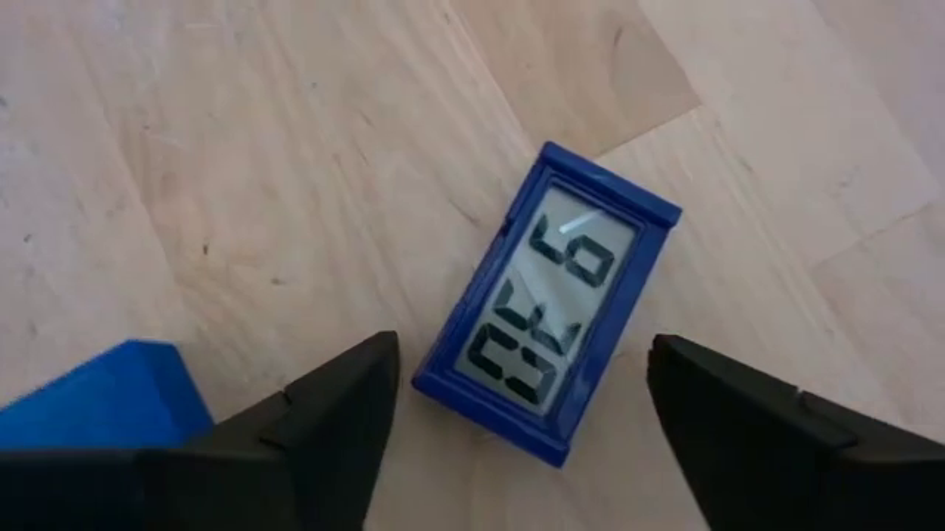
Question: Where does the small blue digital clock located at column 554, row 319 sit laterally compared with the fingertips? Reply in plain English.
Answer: Something like 0.3 inches to the right.

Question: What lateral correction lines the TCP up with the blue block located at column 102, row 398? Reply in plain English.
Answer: It's 3.3 inches to the left.

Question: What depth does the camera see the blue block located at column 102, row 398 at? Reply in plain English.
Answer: Approximately 3.7 inches.

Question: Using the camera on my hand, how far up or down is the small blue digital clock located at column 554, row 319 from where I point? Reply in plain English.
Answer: Roughly 0.3 inches up.

